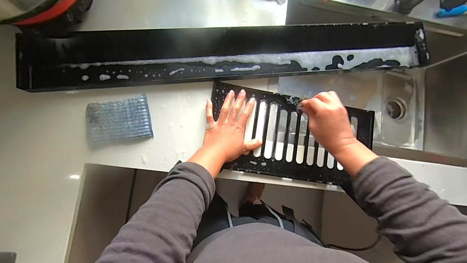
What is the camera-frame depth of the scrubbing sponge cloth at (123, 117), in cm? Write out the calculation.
Edges: (86, 127), (150, 116)
True span across the line of sight ≈ 13.5 cm
Span in pixels = √((150 - 86)² + (127 - 116)²) = 65 px
Focal length ≈ 200 px
Depth = focal length × true span / span in pixels = 200 × 13.5 / 65 = 41.5 cm
